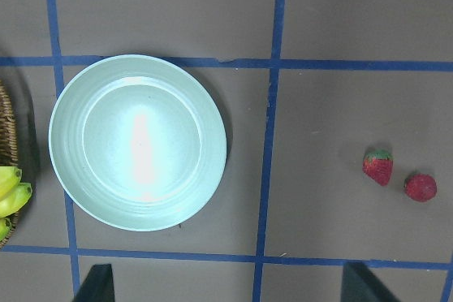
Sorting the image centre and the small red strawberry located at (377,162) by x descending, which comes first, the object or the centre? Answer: The object
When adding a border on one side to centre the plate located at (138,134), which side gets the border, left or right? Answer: Left
